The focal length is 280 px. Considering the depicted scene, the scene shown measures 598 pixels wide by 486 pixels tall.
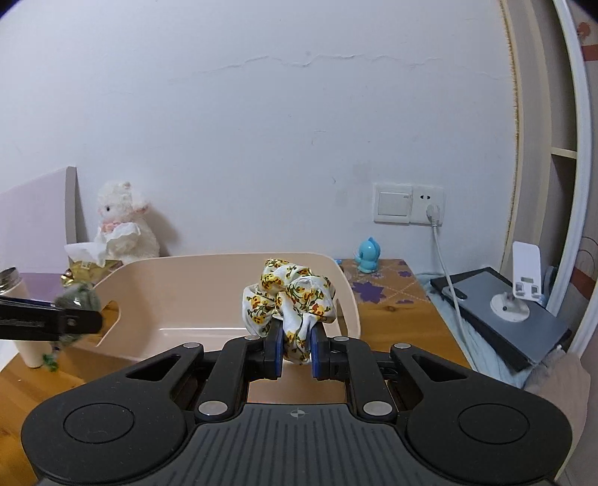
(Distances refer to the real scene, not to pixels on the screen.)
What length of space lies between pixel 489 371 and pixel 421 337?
0.565 feet

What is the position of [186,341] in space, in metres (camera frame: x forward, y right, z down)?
(0.367, -0.162, 0.115)

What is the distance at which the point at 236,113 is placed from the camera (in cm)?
51.9

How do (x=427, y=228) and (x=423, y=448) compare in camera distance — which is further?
(x=427, y=228)

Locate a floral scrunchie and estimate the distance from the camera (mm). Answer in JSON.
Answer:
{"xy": [290, 299], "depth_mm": 135}

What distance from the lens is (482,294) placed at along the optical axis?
0.515 m

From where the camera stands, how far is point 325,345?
0.102 metres

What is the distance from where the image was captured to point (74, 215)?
0.608m

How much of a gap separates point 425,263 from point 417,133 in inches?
12.34

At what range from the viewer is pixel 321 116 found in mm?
519

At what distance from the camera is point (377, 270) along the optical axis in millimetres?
575

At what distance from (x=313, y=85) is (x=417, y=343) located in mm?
515

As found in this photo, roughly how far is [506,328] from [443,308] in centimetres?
14.6

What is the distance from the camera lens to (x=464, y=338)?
1.441ft

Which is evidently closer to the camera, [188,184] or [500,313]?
[500,313]

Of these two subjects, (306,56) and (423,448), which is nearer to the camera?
(423,448)

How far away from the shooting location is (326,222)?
2.004 feet

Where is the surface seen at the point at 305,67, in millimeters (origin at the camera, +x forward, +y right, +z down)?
(476, 13, -401)
